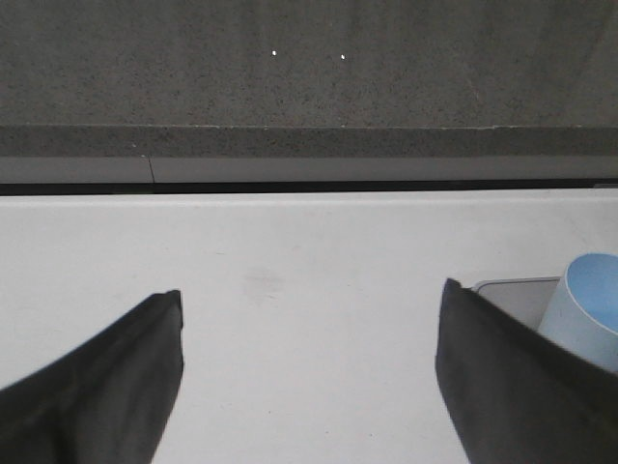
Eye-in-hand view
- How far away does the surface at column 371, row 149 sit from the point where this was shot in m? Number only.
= 0.517
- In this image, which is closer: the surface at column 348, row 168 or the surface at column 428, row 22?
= surface at column 348, row 168
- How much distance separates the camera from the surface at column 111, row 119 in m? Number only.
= 0.478
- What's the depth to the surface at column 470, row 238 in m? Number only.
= 0.526
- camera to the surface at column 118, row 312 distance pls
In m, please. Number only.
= 0.433
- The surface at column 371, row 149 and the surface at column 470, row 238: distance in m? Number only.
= 0.148
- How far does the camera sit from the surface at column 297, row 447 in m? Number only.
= 0.361
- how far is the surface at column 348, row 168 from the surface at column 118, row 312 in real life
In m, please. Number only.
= 0.281
